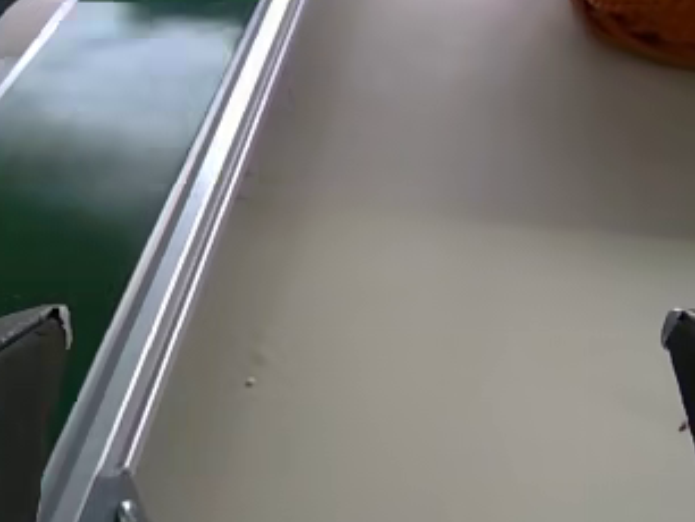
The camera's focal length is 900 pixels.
**Question:** What depth does the camera see the spot at <589, 302> at? Use a full sentence.
**Answer:** In camera coordinates, the spot at <589, 302> has a depth of 295 mm.

**Question:** If you stretched a string from the spot at <589, 302> straight to the spot at <325, 482>, how long would it be? Use a full sentence.
**Answer:** The real-world distance between the spot at <589, 302> and the spot at <325, 482> is approximately 109 mm.

**Question:** distance from camera to the spot at <439, 514>? Use a full sentence.
**Answer:** From where the picture was taken, the spot at <439, 514> is about 235 mm away.

**Question:** As seen in the photo, which lies farther from the camera: the spot at <207, 166> or the spot at <78, 246>? Use a full sentence.
**Answer:** Seen from the camera, of the spot at <207, 166> and the spot at <78, 246> the further one is the spot at <207, 166>.

